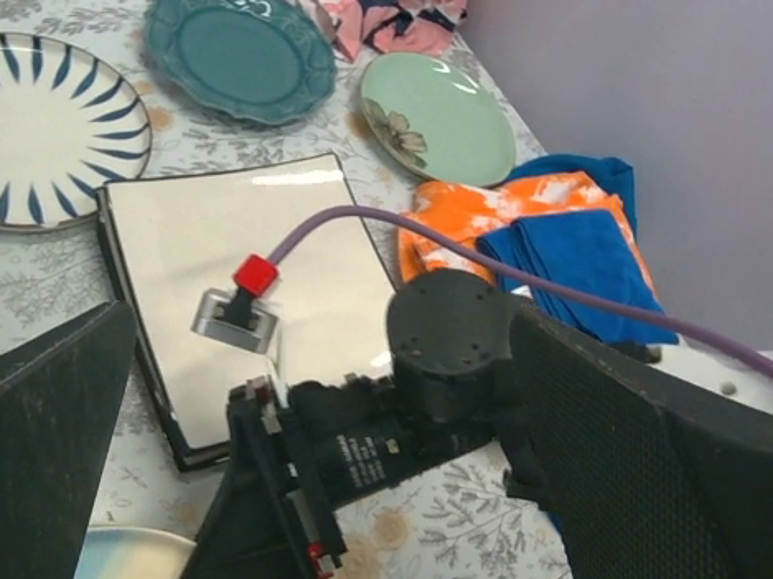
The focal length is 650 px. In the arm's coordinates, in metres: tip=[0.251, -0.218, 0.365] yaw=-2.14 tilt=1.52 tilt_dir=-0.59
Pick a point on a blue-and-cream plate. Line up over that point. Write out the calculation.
Blue-and-cream plate: pixel (129, 568)
Spot straight below the gripper: (108, 560)
Gap right in the image: about 0.013 m
Gap up in the image: about -0.004 m
Image right, in the arm's axes = (cos(yaw), sin(yaw)) = (cos(-2.14), sin(-2.14)) = (-0.539, -0.842)
Image up, in the arm's axes = (-sin(yaw), cos(yaw)) = (0.842, -0.539)
Move = gap right * image right + gap up * image up = 0.013 * (-0.539, -0.842) + (-0.004) * (0.842, -0.539) = (-0.010, -0.009) m
New position = tip + move = (0.251, -0.218) + (-0.010, -0.009) = (0.241, -0.227) m
Distance to move = sqrt((-0.010)^2 + (-0.009)^2) = 0.013 m
Lined up to begin with (within 0.02 m)? 0.013 < 0.02, so yes
